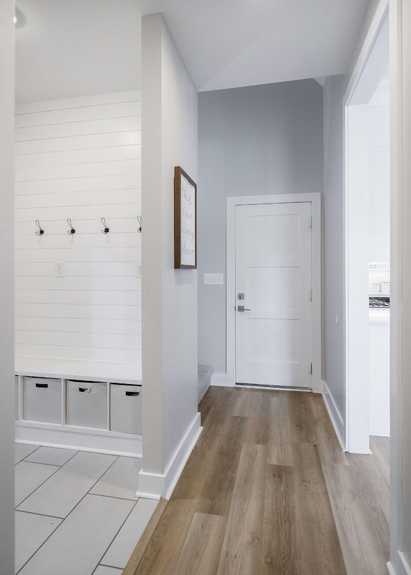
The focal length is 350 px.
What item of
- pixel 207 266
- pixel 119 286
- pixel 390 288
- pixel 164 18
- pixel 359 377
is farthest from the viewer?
pixel 207 266

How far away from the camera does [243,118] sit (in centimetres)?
369

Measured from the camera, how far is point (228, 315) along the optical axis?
147 inches

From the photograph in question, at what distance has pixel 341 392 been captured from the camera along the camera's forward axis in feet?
8.13

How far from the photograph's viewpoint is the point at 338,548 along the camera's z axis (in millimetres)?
1504

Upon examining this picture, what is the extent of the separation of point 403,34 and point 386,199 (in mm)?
1801

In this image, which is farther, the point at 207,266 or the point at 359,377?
the point at 207,266

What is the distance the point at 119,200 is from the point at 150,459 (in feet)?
6.27

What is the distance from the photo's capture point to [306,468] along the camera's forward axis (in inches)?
84.0

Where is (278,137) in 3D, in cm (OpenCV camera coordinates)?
(75, -154, 360)

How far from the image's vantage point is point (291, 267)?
3.60m

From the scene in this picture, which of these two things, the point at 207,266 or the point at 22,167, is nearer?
the point at 22,167

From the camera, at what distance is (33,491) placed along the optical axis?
1904 millimetres

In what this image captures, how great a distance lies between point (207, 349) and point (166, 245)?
2118mm

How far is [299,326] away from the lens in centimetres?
360

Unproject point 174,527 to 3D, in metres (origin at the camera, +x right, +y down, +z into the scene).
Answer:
(-0.14, 1.11, 1.63)

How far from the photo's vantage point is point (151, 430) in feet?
6.07

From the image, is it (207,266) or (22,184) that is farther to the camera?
(207,266)

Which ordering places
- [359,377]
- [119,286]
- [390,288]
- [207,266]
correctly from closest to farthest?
[390,288], [359,377], [119,286], [207,266]

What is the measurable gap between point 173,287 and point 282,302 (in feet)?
6.18

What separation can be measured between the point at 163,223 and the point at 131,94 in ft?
5.10

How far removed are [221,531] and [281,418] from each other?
140 cm

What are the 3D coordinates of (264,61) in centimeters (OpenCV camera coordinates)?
(39, -149, 230)
